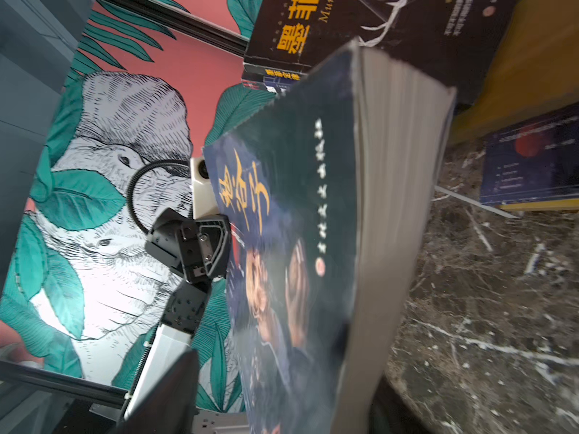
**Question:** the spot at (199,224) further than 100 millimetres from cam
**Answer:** Yes.

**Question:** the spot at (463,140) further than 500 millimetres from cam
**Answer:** No.

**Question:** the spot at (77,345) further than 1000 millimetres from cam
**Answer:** No.

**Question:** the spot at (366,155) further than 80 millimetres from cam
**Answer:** No.

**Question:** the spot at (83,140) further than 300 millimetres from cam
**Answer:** Yes.

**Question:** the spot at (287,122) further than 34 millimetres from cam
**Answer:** Yes.

